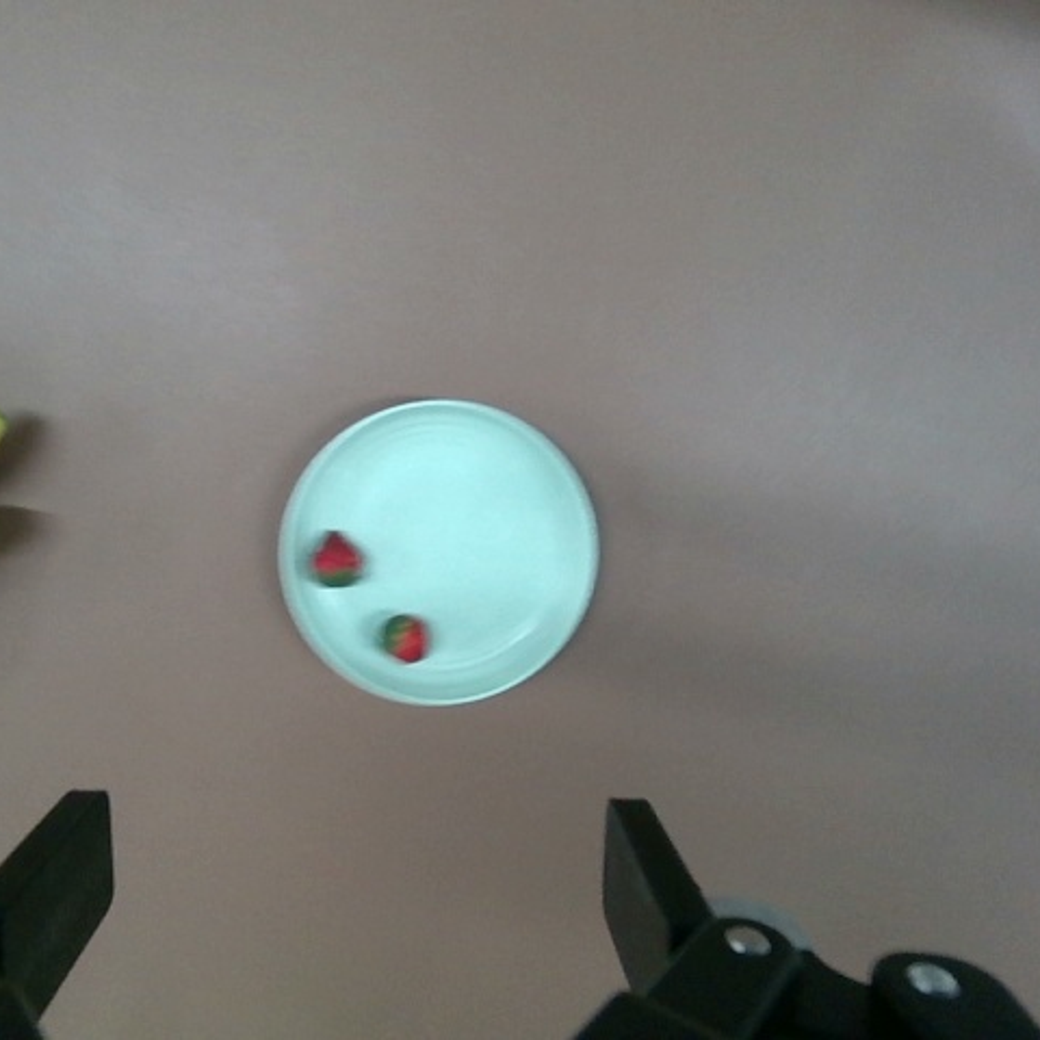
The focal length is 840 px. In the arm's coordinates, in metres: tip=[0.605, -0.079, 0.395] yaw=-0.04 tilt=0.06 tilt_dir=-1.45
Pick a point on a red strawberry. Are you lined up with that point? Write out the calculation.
Red strawberry: at (334, 557)
Spot straight below the gripper: (391, 535)
Error right in the picture ≈ -0.036 m
Error up in the picture ≈ -0.010 m
Picture right, in the arm's axes = (cos(yaw), sin(yaw)) = (cos(-0.04), sin(-0.04)) = (0.999, -0.040)
Picture up, in the arm's axes = (-sin(yaw), cos(yaw)) = (0.040, 0.999)
Move = error right × picture right + error up × picture up = -0.036 × (0.999, -0.040) + (-0.010) × (0.040, 0.999) = (-0.036, -0.009) m
New position = tip + move = (0.605, -0.079) + (-0.036, -0.009) = (0.569, -0.088) m
Length of the move = √((-0.036)² + (-0.009)²) = 0.037 m
Lined up (within 0.02 m)? 0.037 ≥ 0.02, so no
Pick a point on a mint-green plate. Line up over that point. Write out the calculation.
Mint-green plate: at (464, 510)
Spot straight below the gripper: (391, 535)
Error right in the picture ≈ 0.048 m
Error up in the picture ≈ 0.016 m
Picture right, in the arm's axes = (cos(yaw), sin(yaw)) = (cos(-0.04), sin(-0.04)) = (0.999, -0.040)
Picture up, in the arm's axes = (-sin(yaw), cos(yaw)) = (0.040, 0.999)
Move = error right × picture right + error up × picture up = 0.048 × (0.999, -0.040) + 0.016 × (0.040, 0.999) = (0.049, 0.014) m
New position = tip + move = (0.605, -0.079) + (0.049, 0.014) = (0.654, -0.065) m
Length of the move = √(0.049² + 0.014²) = 0.051 m
Lined up to begin with (within 0.02 m)? 0.051 ≥ 0.02, so no
